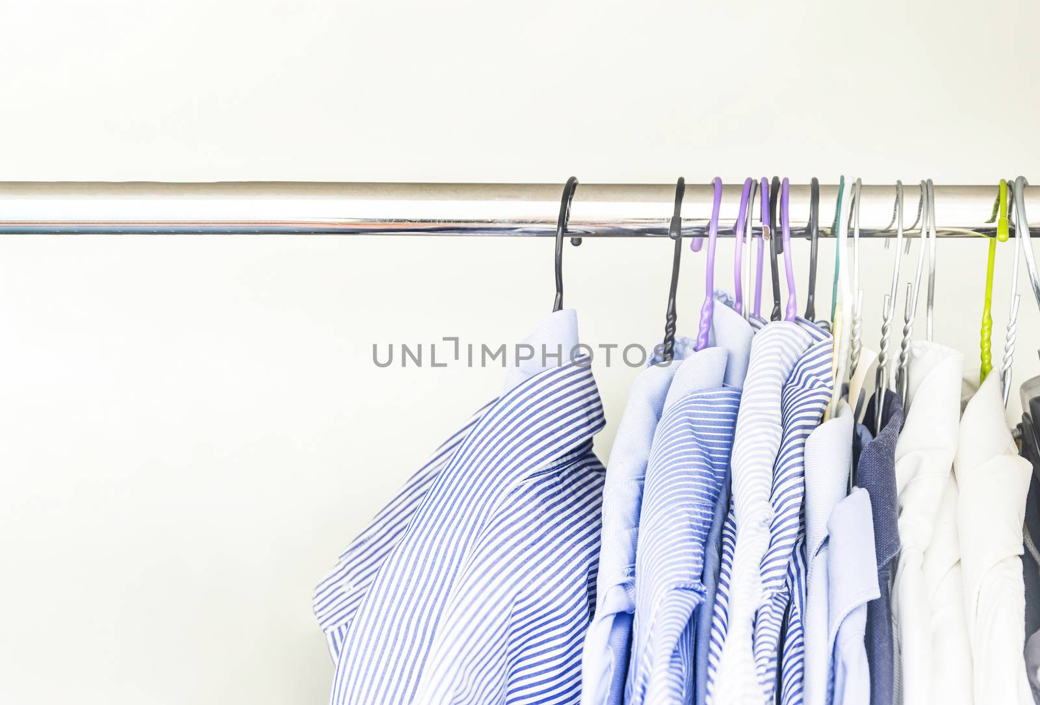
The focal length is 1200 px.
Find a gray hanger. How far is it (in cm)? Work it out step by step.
Pixel: (888, 314)
Edge pixels: (876, 429), (901, 181)
Size in pixels = √((901 − 876)² + (429 − 181)²) = 249 px
True size ≈ 13.7 cm
Depth = focal length × true size ÷ size in pixels = 1200 × 13.7 ÷ 249 = 66.0 cm
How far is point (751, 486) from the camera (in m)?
0.581
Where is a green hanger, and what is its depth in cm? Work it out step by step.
Pixel: (989, 281)
Edge pixels: (981, 383), (1003, 179)
Size in pixels = √((1003 − 981)² + (383 − 179)²) = 205 px
True size ≈ 11.1 cm
Depth = focal length × true size ÷ size in pixels = 1200 × 11.1 ÷ 205 = 65.0 cm
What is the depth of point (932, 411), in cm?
61.6
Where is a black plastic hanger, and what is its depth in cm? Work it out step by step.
Pixel: (674, 285)
Edge pixels: (668, 360), (680, 177)
Size in pixels = √((680 − 668)² + (360 − 177)²) = 183 px
True size ≈ 9.9 cm
Depth = focal length × true size ÷ size in pixels = 1200 × 9.9 ÷ 183 = 64.9 cm
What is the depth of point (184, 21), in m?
0.985
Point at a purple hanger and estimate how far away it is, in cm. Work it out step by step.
Pixel: (710, 270)
Edge pixels: (702, 349), (717, 177)
Size in pixels = √((717 − 702)² + (349 − 177)²) = 173 px
True size ≈ 9.4 cm
Depth = focal length × true size ÷ size in pixels = 1200 × 9.4 ÷ 173 = 65.2 cm
